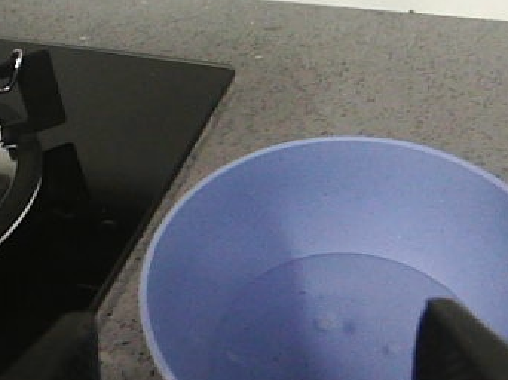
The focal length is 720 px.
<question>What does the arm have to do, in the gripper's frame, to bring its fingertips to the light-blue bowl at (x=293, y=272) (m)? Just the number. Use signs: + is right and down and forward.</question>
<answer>(+0.016, +0.088, +0.185)</answer>
